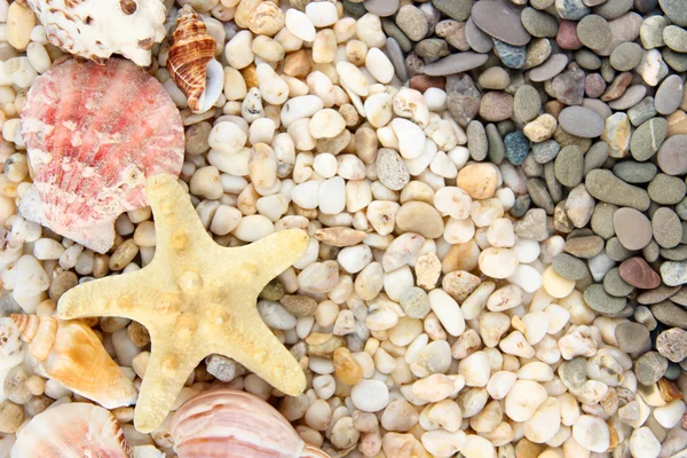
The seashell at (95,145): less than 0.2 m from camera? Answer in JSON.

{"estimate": false}

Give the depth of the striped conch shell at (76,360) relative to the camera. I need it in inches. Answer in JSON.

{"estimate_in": 15.7}

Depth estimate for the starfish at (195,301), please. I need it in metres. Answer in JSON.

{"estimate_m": 0.394}

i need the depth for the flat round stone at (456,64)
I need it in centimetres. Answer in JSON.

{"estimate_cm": 42.3}

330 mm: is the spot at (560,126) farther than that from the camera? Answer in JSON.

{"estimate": true}

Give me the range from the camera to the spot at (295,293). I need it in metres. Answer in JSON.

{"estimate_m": 0.429}

